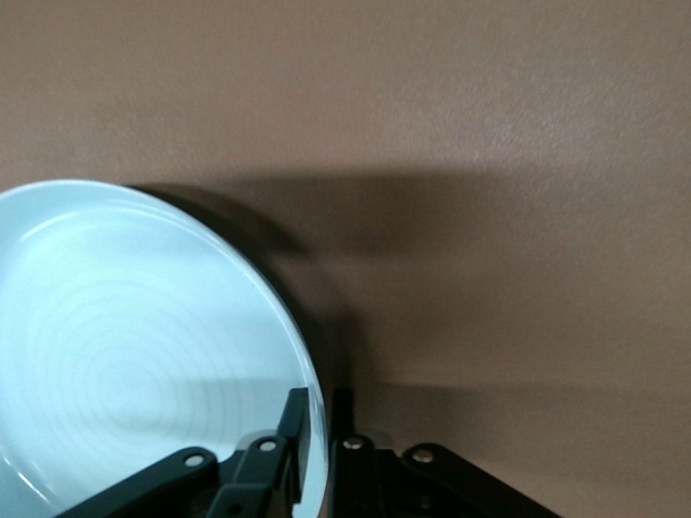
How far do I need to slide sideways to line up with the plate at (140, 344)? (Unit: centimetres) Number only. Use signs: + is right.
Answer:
-7.7
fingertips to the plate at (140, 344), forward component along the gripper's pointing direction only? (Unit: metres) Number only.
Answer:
0.015
